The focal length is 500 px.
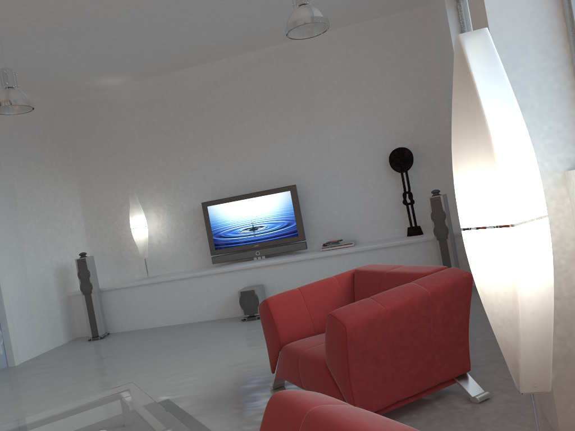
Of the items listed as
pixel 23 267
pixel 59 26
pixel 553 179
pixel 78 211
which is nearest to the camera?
pixel 553 179

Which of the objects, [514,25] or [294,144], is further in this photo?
[294,144]

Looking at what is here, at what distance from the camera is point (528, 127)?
7.19 ft

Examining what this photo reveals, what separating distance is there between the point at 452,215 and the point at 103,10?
4663 mm

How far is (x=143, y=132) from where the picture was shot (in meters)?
7.34

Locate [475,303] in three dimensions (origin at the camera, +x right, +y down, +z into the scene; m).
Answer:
(1.88, 0.88, 4.98)

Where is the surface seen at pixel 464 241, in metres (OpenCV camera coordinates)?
(0.69, 0.10, 1.94)

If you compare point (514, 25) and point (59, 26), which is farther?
point (59, 26)

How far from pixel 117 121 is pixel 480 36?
6509 millimetres

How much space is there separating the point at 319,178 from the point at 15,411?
4.32 metres

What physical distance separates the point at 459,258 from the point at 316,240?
6.23 feet

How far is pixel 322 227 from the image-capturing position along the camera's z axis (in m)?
6.79

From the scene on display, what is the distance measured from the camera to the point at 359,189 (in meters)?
6.65

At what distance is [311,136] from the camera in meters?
6.76

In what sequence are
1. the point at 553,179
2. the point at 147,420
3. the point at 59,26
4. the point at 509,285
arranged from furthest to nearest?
1. the point at 59,26
2. the point at 147,420
3. the point at 553,179
4. the point at 509,285

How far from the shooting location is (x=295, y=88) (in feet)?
22.2

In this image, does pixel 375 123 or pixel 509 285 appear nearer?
pixel 509 285

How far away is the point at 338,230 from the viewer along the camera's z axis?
674cm

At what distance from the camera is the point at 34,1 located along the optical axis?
14.7 ft

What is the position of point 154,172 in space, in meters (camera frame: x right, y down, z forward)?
(-1.95, -0.64, 7.33)

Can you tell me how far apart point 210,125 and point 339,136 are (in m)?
1.85

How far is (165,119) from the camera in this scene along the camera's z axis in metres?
7.24

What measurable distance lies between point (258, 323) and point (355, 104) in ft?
10.2
